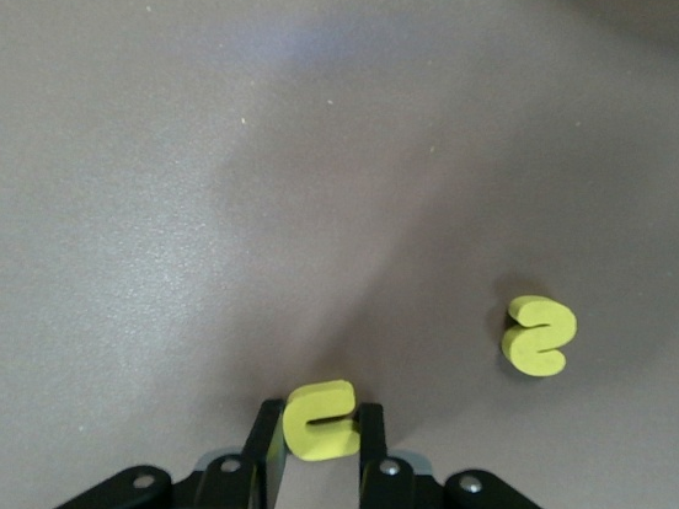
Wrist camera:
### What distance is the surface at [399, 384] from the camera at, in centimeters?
Approximately 15.8cm

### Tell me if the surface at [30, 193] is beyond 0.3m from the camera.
No

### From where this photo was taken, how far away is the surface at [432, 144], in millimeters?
Approximately 147mm

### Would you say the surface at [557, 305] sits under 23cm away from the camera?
Yes

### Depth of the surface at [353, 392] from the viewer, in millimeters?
Approximately 158mm

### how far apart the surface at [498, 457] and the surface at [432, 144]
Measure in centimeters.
Approximately 10.9cm

